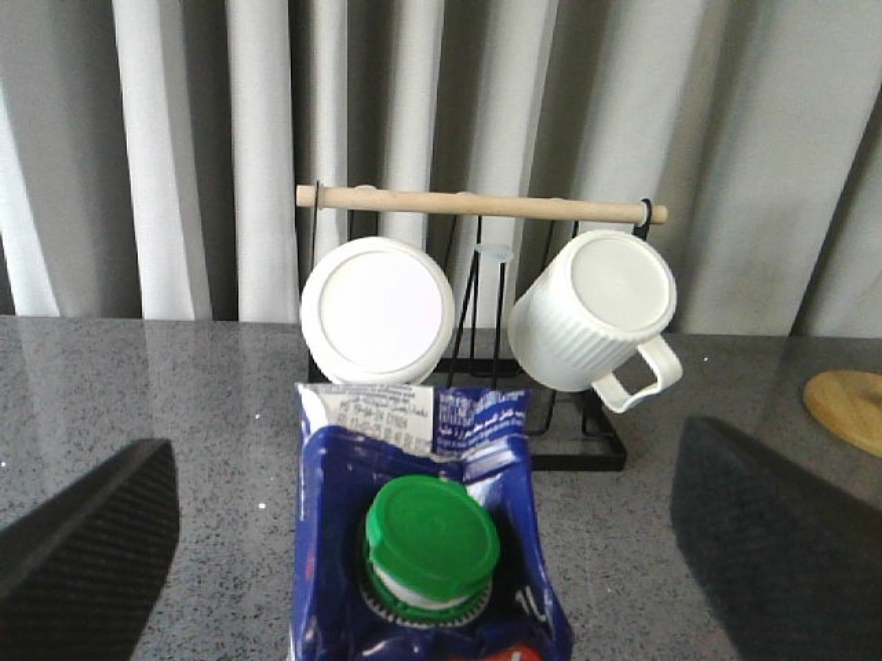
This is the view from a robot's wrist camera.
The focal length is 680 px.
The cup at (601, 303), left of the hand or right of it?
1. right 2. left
1
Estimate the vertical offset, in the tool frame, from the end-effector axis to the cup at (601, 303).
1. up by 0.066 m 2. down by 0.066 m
2
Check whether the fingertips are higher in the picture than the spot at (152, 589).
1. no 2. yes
2
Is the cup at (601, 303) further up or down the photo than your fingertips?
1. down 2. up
2
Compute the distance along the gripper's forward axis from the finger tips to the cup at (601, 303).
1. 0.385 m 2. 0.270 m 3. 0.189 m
2
